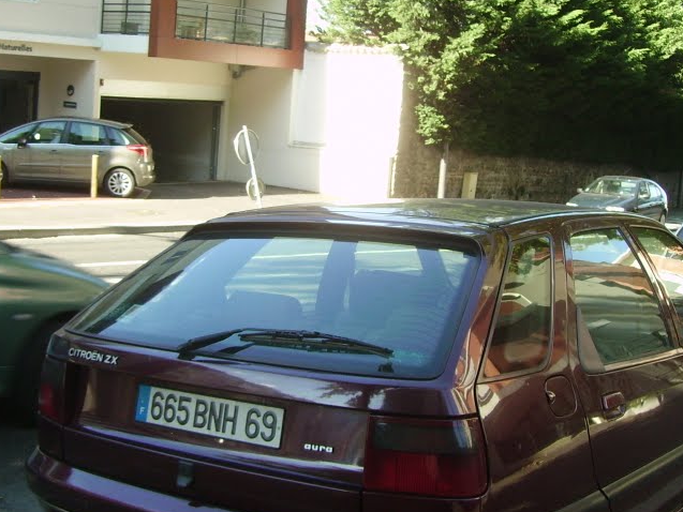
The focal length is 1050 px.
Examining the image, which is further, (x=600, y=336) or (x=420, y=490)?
(x=600, y=336)

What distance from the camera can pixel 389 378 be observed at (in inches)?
121

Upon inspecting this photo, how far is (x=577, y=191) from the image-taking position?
131 feet

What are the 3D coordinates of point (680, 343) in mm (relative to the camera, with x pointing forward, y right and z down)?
(4542, 1443, 371)

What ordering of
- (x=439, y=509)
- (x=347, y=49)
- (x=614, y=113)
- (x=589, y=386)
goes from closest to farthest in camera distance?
(x=439, y=509)
(x=589, y=386)
(x=347, y=49)
(x=614, y=113)

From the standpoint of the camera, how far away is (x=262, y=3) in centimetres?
2963

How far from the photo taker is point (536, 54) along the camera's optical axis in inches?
1226

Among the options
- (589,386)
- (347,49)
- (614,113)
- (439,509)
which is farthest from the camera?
(614,113)

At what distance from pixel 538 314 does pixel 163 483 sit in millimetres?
1340

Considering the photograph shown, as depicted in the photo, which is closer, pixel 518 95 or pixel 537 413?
pixel 537 413

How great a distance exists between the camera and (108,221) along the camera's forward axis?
754 inches

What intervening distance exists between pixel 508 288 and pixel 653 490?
1.24 metres

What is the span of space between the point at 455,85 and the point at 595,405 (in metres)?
26.2

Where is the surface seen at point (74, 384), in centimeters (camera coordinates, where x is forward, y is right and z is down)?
(364, -92, 44)

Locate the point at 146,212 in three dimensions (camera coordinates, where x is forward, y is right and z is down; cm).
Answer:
(2105, -392, -87)

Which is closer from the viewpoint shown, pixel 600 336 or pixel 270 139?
pixel 600 336

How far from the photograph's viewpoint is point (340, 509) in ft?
9.93

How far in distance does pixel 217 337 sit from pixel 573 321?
1245 mm

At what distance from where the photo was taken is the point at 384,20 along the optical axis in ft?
107

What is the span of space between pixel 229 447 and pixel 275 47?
26.5 m

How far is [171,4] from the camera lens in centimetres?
2606

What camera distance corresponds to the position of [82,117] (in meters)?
23.5

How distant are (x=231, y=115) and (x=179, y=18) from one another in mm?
4411
